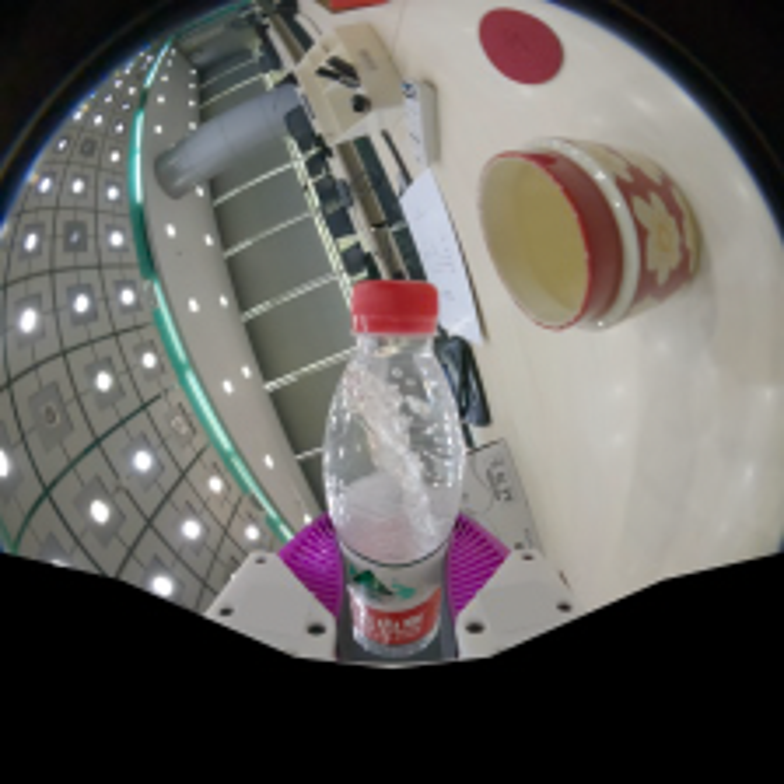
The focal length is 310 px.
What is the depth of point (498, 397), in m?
0.524
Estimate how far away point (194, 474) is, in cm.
239.7
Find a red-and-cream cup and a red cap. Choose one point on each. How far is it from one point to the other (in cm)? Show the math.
Red-and-cream cup: pixel (568, 229), depth: about 7.8 cm
Red cap: pixel (397, 313), depth: about 9.5 cm
Offset in the image plane: about 6.4 cm
Depth offset = 9.5 - 7.8 = 1.7 cm
Distance = sqrt(offset in the image plane^2 + depth offset^2) = sqrt(6.4^2 + 1.7^2) = 6.6 cm
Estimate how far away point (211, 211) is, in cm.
426.1
